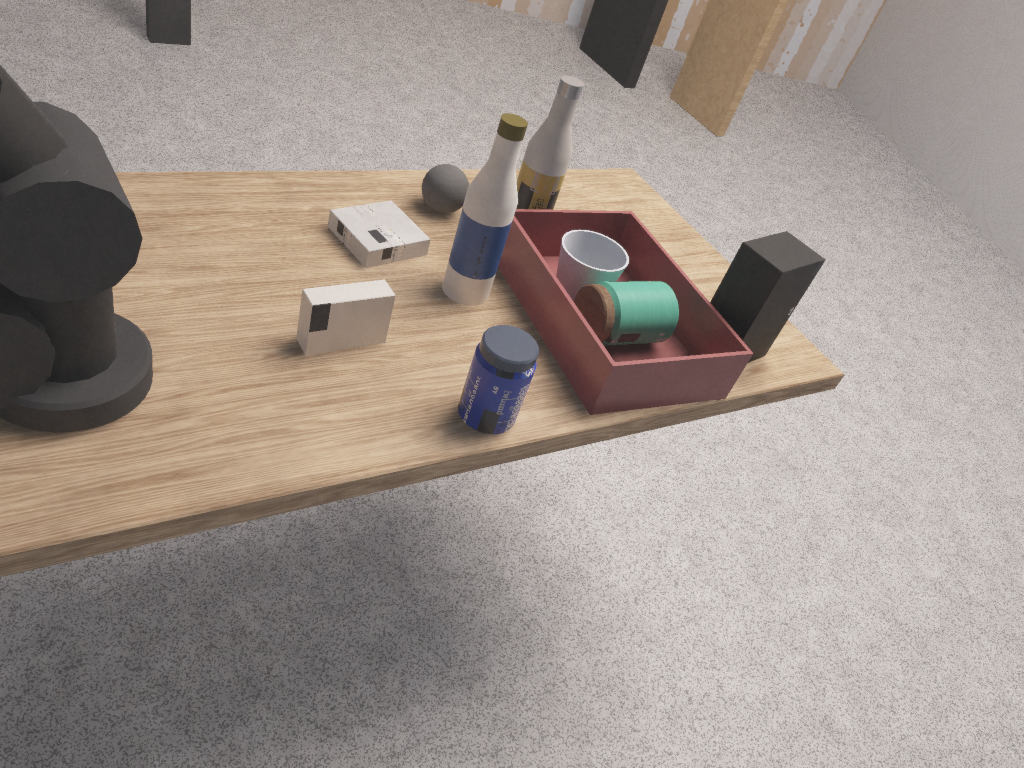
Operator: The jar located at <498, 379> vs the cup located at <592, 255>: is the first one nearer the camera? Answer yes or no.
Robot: yes
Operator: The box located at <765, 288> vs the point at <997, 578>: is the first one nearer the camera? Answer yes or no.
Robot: yes
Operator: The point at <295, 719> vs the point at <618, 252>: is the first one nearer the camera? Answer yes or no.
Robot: no
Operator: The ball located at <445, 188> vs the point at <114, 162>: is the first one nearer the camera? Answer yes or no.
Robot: yes
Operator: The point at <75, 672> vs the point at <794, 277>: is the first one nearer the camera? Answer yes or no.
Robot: no
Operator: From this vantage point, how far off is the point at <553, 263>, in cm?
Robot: 110.8
